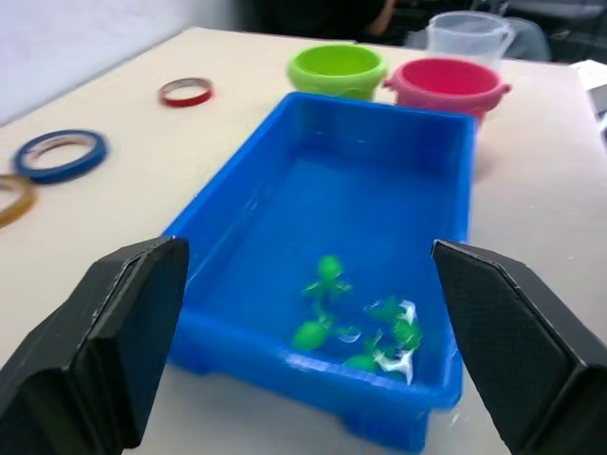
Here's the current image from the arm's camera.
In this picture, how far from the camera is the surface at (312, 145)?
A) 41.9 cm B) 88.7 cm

A

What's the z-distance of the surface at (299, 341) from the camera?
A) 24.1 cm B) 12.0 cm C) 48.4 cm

A

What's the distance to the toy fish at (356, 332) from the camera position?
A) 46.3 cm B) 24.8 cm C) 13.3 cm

B

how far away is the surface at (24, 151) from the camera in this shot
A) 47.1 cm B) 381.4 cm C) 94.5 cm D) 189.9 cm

A

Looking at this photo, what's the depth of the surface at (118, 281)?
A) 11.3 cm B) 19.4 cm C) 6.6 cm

C

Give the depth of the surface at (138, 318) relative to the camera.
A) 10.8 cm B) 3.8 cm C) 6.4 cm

C

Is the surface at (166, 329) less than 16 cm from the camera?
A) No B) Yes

B

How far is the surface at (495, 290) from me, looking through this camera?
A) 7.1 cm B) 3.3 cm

A

